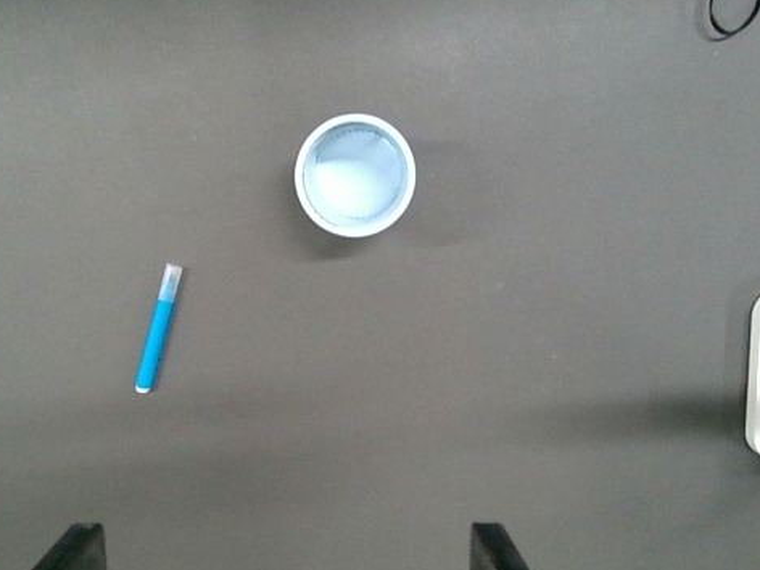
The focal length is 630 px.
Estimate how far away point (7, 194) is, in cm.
59.1
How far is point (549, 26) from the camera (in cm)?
52.3
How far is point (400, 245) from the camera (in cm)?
57.5
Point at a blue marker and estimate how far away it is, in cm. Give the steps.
Location: (171, 279)
Opposite edges: (142, 392), (174, 266)
Size in the image = sqrt((174 - 142)**2 + (392 - 266)**2) = 130 px
Physical size ~ 13.1 cm
Distance = focal length * physical size / size in the image = 630 * 13.1 / 130 = 63.5 cm
